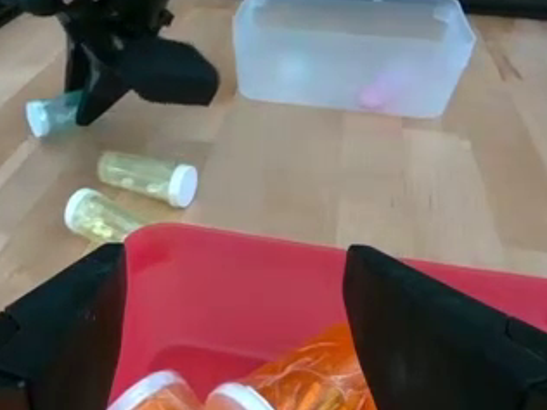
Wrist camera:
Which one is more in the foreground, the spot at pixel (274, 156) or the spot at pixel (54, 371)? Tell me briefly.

Going with the spot at pixel (54, 371).

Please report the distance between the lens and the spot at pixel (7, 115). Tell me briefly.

Looks like 16.8 in.

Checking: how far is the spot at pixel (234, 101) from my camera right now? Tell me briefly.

Roughly 18.7 in from the viewpoint.

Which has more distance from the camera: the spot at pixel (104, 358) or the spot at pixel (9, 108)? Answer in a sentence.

The spot at pixel (9, 108) lies farther out.

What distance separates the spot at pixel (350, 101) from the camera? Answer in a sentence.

The spot at pixel (350, 101) sits about 18.5 in away.

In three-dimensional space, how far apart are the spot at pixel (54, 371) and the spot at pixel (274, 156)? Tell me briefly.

Around 13.8 in, point to point.

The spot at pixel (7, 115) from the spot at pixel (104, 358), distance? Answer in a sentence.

I get 15.7 in.

